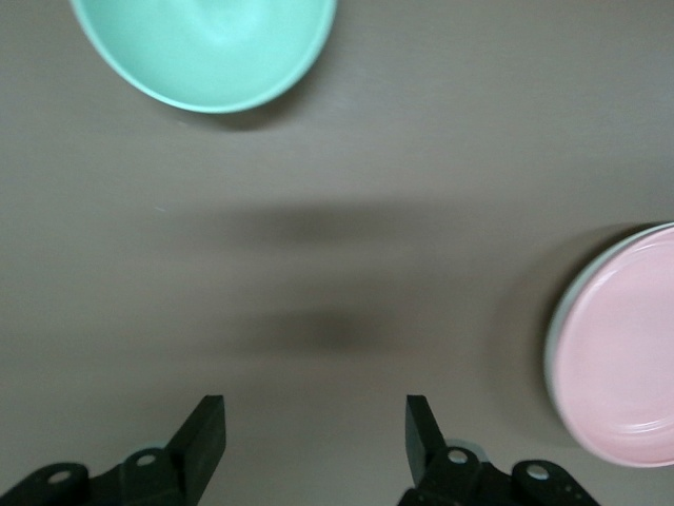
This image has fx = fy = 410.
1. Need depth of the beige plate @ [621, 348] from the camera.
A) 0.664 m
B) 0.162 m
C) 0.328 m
C)
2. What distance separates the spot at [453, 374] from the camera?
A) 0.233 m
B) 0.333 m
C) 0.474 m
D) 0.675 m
B)
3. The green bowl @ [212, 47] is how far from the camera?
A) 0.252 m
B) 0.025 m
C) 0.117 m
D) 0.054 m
A)
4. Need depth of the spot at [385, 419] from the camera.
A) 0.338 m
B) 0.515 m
A)
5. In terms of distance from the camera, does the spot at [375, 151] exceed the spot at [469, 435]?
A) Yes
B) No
B)
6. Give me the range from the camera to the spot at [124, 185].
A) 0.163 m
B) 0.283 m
B)
